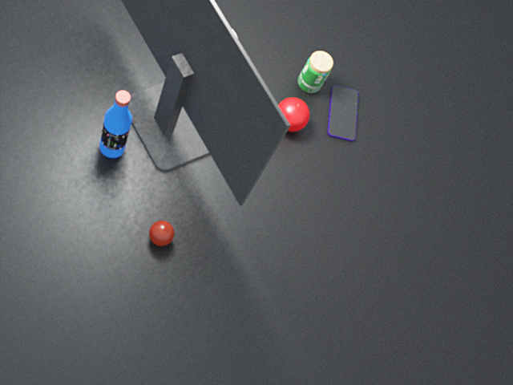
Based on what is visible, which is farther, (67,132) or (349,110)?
(349,110)

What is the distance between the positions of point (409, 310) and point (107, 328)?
718 mm

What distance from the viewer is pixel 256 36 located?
2.211 meters

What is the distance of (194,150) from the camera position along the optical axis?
2.012 meters

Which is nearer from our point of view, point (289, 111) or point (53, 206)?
point (53, 206)

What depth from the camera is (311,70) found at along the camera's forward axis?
6.880ft

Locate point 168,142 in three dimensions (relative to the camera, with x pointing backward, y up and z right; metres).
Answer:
(-2.003, 0.120, -0.211)

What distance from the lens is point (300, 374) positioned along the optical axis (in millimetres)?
1858

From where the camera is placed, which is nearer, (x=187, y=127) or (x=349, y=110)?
(x=187, y=127)

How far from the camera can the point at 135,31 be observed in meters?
2.121

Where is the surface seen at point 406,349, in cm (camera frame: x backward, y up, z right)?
(-195.0, -36.7, 35.2)

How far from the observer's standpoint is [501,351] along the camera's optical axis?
6.596 ft

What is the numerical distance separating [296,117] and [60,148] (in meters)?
0.571

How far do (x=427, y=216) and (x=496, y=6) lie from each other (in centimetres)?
76.8

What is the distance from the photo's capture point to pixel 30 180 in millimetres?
1885

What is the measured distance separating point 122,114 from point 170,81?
0.131 meters

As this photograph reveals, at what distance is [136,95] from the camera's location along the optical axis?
6.671 feet

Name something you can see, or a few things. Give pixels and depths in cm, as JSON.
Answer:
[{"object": "phone", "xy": [343, 113], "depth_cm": 217.0}, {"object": "ball", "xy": [161, 233], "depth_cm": 185.4}]
